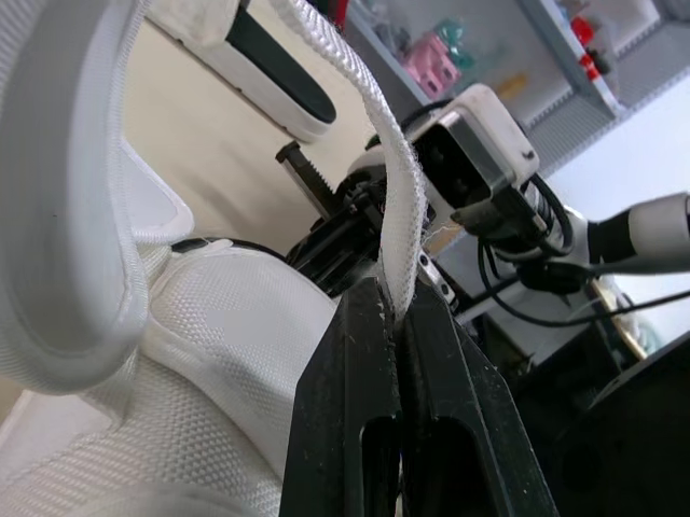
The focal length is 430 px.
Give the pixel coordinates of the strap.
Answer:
[403,205]

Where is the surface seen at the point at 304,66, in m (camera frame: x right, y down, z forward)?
(-0.048, -0.224, 0.489)

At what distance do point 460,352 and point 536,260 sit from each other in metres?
0.339

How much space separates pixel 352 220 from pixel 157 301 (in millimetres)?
122

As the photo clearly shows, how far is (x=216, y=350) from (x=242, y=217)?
160 mm

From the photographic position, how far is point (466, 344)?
2.76 inches

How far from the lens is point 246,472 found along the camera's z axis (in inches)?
3.32

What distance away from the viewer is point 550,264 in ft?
1.212

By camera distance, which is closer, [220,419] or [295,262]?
[220,419]

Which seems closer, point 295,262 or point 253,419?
point 253,419

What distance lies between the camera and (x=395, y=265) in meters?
0.078

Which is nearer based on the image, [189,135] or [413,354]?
[413,354]

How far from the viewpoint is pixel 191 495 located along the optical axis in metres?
0.075

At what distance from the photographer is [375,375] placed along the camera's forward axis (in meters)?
0.062

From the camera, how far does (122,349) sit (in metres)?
0.074

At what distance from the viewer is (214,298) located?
0.353 feet

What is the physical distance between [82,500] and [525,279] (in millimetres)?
385

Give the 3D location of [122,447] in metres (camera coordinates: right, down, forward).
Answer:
(-0.040, 0.034, 0.075)
